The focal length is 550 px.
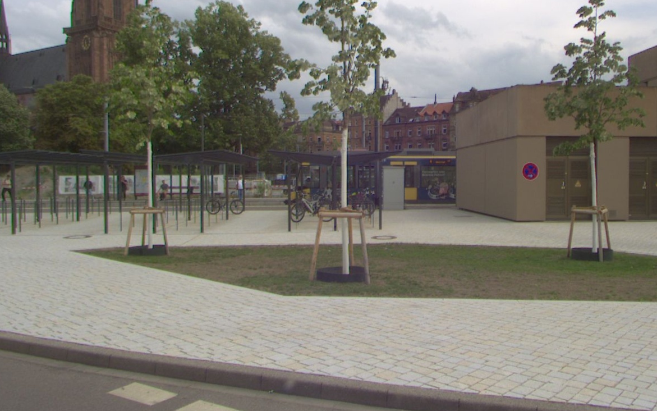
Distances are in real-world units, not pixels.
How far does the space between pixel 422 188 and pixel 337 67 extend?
22215 mm

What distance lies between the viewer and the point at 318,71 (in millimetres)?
9149

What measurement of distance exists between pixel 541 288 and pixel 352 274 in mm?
2965

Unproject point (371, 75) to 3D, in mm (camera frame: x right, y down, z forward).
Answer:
(687, -1968, 8595)

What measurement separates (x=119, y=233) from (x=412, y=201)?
1748 centimetres

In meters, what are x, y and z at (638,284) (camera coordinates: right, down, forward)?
(4.98, 1.23, 8.55)

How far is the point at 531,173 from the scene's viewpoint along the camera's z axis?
1836 cm

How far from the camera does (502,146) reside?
20040 mm

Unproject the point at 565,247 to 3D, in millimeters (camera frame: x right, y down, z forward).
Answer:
(6145, 1052, 13886)

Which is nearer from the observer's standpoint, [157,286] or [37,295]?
[37,295]

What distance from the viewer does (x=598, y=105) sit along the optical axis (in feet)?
37.4

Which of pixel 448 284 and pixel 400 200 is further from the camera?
pixel 400 200

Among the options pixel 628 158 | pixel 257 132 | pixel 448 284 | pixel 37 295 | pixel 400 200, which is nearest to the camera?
pixel 37 295

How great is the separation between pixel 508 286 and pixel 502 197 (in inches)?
475

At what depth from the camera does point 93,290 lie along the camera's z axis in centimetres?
804

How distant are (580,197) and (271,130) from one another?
153 ft

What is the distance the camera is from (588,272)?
10.2 meters

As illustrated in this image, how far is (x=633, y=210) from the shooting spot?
18.8 metres

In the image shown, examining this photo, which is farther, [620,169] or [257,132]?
[257,132]

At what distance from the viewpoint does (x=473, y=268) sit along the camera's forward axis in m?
11.0

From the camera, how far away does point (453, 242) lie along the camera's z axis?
49.6 feet

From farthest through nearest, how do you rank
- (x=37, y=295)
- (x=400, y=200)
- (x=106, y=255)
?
(x=400, y=200) → (x=106, y=255) → (x=37, y=295)

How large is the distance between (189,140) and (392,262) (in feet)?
181
